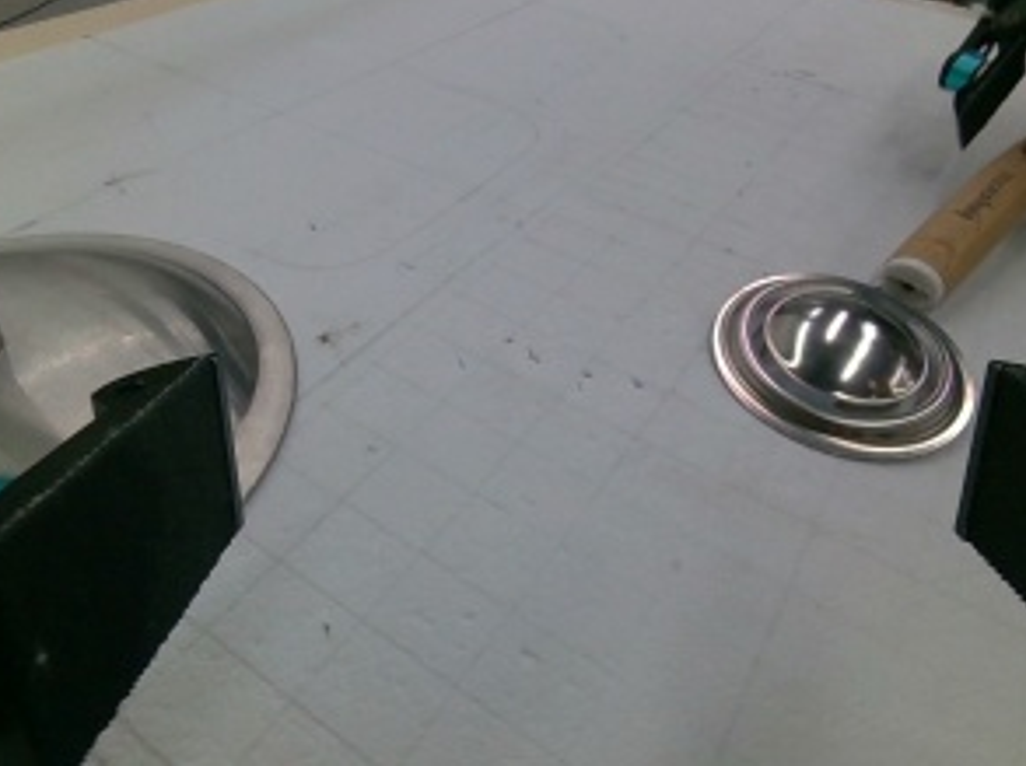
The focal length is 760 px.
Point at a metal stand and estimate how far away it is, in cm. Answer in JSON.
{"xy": [85, 309], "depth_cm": 21.1}
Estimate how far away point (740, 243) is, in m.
0.273
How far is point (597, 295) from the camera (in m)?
0.243
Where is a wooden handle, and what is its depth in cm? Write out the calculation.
Location: (936, 257)
Edge pixels: (955, 197), (997, 239)
Size in pixels = √((997 − 955)² + (239 − 197)²) = 59 px
Physical size ≈ 2.0 cm
Distance = focal length × physical size / size in pixels = 760 × 2.0 / 59 = 25.8 cm
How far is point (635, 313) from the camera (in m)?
0.237
